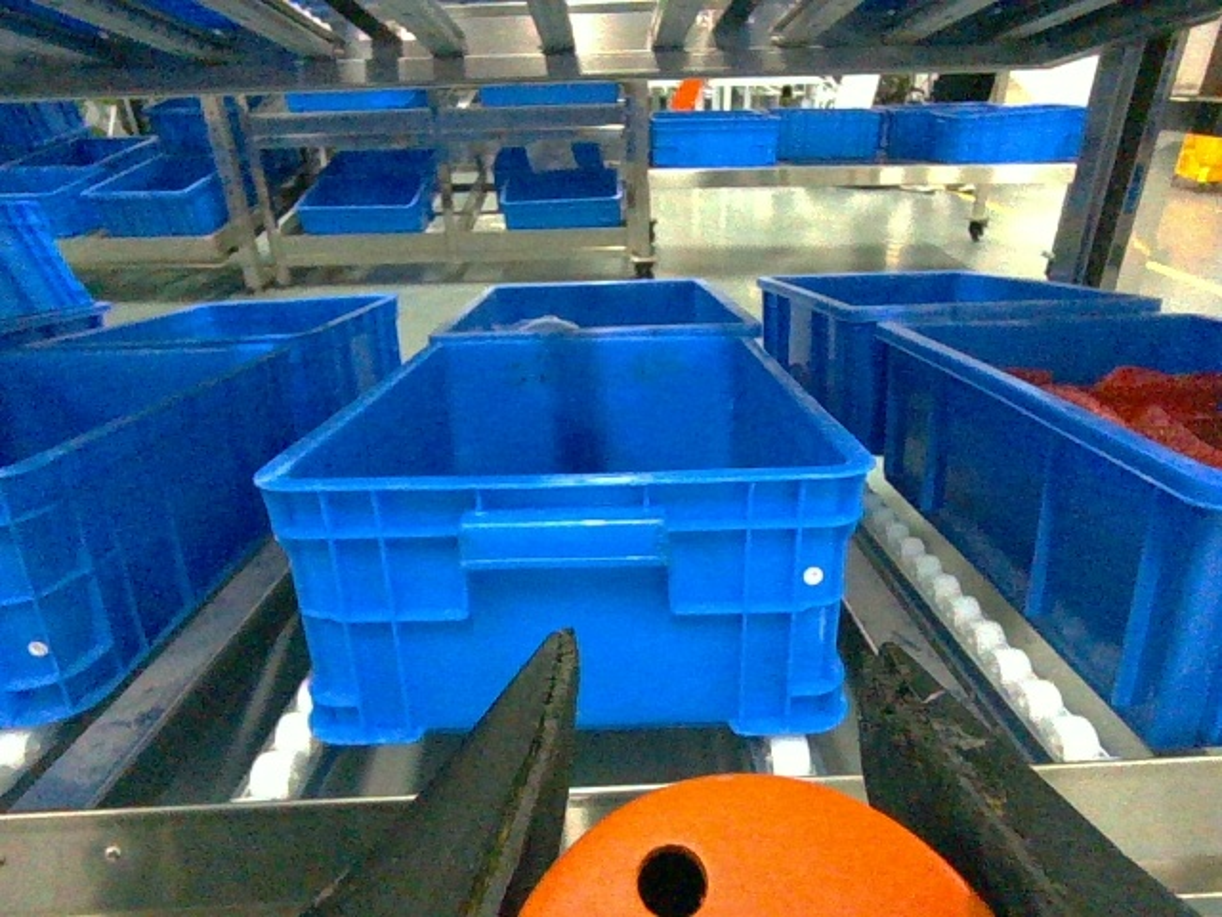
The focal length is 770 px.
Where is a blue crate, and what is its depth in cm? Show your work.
Location: (652, 495)
Edge pixels: (281, 542), (851, 530)
Apparent span = sqrt((851 - 281)**2 + (542 - 530)**2) = 570 px
Physical span ~ 29.6 cm
Distance from the camera = focal length * physical span / apparent span = 770 * 29.6 / 570 = 40.0 cm
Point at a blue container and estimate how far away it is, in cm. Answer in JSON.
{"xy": [134, 449], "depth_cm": 52.5}
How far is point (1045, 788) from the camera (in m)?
0.072
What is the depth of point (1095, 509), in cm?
46.0
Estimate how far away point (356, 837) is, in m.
0.380
